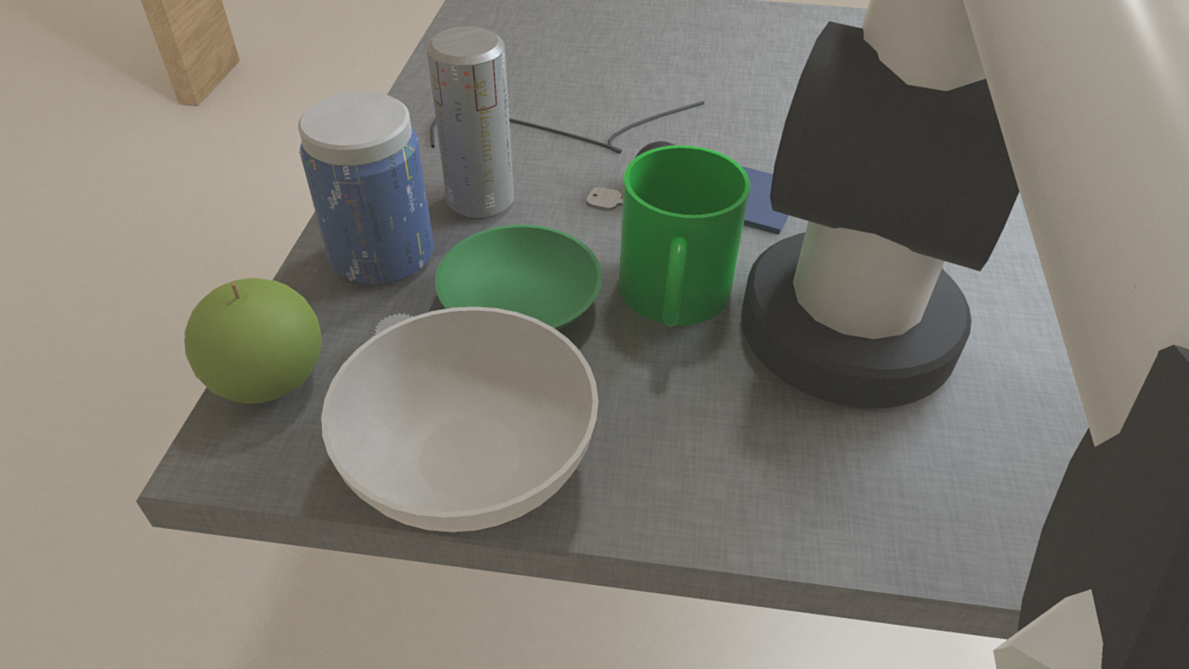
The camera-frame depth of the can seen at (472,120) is 58.6 cm.
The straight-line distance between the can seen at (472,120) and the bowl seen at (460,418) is 21.6 cm.
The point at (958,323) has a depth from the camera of 52.7 cm.
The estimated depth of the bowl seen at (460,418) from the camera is 50.6 cm.
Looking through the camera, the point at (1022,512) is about 47.0 cm away.
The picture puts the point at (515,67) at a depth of 82.6 cm.
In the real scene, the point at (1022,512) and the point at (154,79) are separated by 214.6 cm, point to point.
